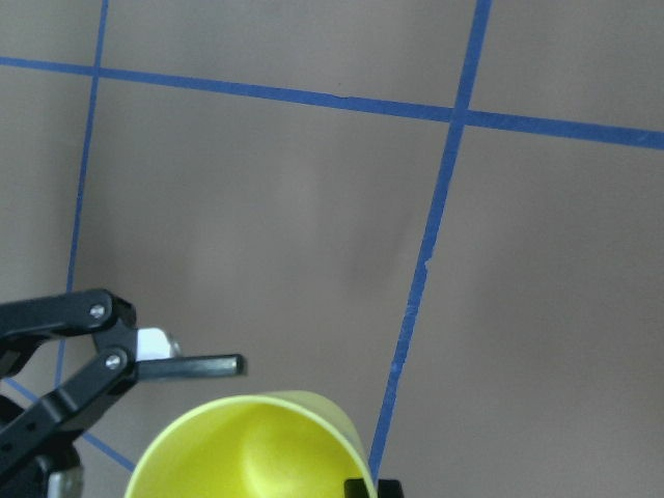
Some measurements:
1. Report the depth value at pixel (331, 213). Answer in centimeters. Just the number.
38.1
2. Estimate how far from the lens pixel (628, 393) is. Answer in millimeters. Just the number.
288
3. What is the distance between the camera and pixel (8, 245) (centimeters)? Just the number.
61.3
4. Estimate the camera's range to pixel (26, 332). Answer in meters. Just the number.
0.196
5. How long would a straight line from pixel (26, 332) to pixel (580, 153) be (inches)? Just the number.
12.2
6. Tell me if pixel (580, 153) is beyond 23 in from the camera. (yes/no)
no
